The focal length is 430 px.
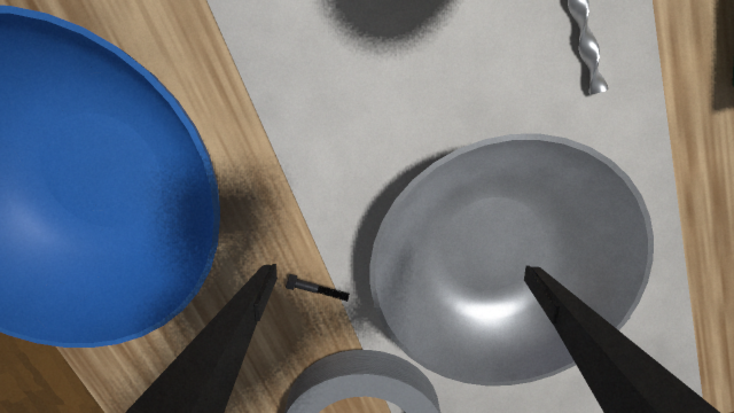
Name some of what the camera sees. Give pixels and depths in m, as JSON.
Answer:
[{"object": "bolt", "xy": [314, 288], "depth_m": 0.272}, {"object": "bowl", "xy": [484, 249], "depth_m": 0.267}]

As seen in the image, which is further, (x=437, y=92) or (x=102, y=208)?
(x=102, y=208)

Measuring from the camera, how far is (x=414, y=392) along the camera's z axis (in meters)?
0.28

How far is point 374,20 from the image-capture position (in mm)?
226

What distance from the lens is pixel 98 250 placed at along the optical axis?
0.868 feet

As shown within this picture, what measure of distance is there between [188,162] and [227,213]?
4.1 cm

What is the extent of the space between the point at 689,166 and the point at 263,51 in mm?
257

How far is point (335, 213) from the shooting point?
0.862 ft

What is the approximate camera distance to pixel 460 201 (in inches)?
10.07

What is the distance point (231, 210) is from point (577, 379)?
0.876 feet

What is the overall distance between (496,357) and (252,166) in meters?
0.19

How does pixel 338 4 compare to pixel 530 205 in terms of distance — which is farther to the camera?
pixel 530 205

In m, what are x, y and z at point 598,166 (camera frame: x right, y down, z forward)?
(0.118, -0.020, 0.218)

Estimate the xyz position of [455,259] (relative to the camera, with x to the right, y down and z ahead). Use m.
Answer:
(0.056, 0.034, 0.269)

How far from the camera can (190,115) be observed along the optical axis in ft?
0.80

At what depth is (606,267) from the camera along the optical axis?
0.25 m

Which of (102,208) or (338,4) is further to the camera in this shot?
(102,208)

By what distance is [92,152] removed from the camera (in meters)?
0.25
